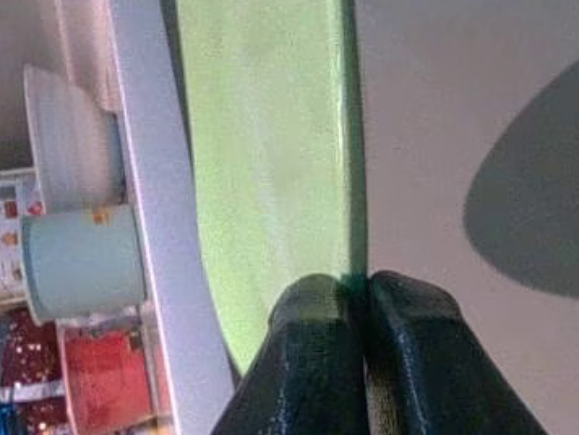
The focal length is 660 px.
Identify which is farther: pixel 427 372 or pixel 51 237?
pixel 51 237

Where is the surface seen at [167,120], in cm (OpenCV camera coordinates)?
(-7.7, -6.1, 42.5)

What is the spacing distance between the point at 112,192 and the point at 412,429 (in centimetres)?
53.8

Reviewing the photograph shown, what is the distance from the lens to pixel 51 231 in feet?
1.56

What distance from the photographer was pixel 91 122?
0.55 m

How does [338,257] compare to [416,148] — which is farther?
[416,148]

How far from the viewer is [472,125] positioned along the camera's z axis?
0.50 meters

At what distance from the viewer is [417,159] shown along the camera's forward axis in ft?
1.56

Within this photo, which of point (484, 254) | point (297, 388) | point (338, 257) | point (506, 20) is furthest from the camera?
point (506, 20)

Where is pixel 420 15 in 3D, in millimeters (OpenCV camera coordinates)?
(104, -160, 524)

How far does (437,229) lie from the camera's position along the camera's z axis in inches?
18.03

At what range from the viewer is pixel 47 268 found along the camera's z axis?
468 mm

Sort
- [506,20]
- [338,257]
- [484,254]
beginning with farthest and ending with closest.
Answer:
[506,20] → [484,254] → [338,257]

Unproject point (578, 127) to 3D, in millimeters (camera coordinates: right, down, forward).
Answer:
(231, -72, 522)

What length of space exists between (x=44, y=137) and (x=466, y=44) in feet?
1.12

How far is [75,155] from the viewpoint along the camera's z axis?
54.0 centimetres

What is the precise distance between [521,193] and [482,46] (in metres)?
0.13

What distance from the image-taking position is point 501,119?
50.6 centimetres

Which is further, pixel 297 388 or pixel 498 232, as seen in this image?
pixel 498 232

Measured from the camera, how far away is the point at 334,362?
0.236 ft

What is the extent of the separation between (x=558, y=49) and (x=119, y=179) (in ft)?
1.28

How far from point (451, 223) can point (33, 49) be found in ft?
1.40

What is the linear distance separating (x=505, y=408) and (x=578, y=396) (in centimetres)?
42.4
